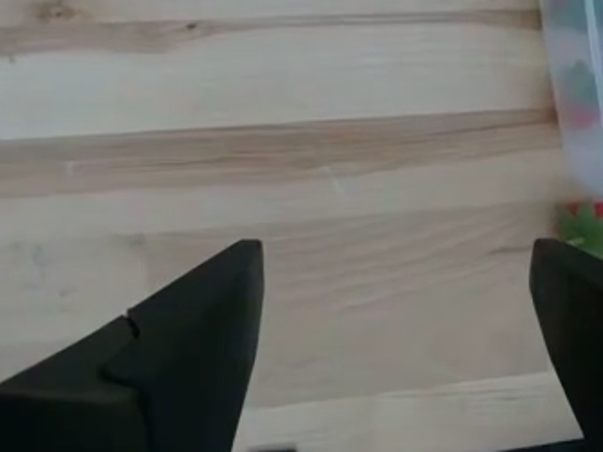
Prompt: Determine if the small red strawberry at 591,226 is positioned left of the end effector.
Response: no

Prompt: How far forward along the approach axis does the small red strawberry at 591,226 sit relative to the gripper's fingertips? Use centimetres. Answer in a sentence.
Response: In the pointing direction, the distance still to close between the jaws and the small red strawberry at 591,226 is 15.3 cm.

